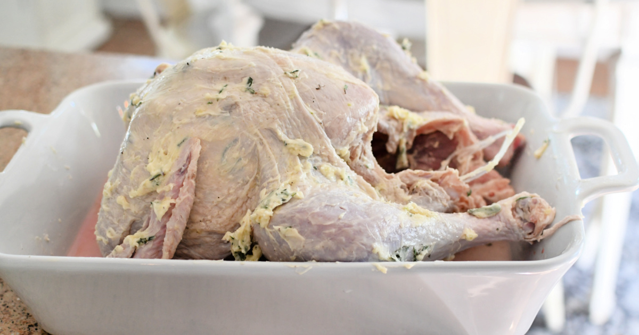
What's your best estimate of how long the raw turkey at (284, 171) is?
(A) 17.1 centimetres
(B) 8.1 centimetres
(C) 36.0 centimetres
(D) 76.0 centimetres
C
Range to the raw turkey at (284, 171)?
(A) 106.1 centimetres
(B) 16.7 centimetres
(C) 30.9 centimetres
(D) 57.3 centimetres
D
